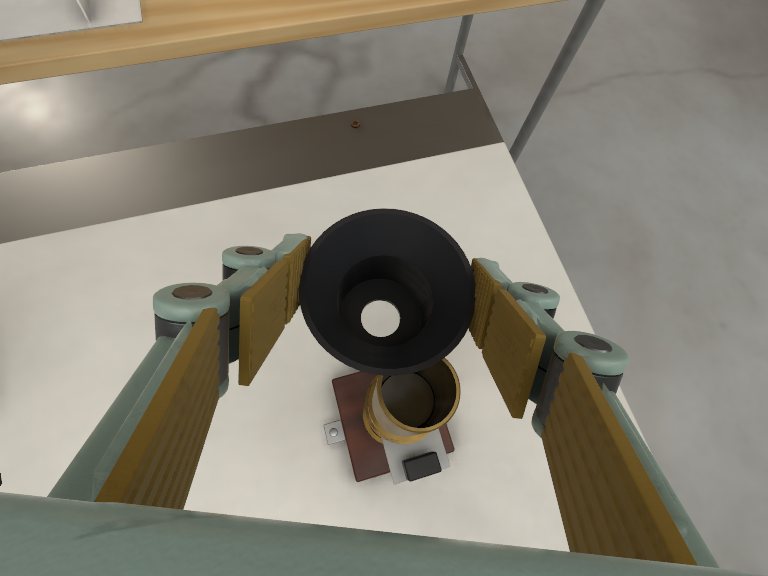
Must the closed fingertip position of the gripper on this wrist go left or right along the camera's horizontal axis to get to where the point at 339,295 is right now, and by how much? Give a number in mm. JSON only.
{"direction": "left", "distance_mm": 27}

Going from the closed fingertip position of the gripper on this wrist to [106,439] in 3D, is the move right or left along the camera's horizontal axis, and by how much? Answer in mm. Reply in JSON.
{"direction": "left", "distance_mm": 54}

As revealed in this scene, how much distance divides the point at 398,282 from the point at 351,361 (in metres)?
0.085

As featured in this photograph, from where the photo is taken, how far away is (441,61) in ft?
6.229

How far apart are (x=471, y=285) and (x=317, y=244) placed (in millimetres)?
79

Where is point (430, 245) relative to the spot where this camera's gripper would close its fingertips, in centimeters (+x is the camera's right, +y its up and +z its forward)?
(2.2, 2.3, 1.9)

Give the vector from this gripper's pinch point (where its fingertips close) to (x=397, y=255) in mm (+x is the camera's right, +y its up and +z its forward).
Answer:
(5, 19, 28)

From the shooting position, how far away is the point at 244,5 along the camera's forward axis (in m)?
0.752

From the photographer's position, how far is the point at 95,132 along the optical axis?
164.8 centimetres

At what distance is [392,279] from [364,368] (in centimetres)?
8.5

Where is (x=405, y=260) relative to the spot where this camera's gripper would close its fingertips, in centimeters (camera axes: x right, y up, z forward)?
(1.0, 1.6, 2.9)

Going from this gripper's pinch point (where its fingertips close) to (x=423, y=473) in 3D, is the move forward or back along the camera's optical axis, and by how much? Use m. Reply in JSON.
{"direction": "forward", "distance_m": 0.151}

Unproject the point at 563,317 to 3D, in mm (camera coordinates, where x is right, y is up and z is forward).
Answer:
(247, -41, 572)

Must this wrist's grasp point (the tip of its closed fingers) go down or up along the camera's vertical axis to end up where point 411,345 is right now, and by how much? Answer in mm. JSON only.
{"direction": "down", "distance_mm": 28}

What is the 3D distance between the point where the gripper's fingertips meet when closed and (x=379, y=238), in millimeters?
36

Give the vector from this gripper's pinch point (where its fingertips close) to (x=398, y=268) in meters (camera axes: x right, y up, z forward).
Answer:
(0.006, 0.012, 0.042)

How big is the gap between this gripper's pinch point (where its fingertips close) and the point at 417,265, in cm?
3.4

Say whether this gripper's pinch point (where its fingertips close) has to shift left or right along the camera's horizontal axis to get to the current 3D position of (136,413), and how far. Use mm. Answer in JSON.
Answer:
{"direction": "left", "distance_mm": 46}

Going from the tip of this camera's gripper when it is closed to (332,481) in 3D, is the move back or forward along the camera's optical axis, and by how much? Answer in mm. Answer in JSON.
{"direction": "forward", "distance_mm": 282}

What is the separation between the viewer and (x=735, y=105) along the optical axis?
6.265ft
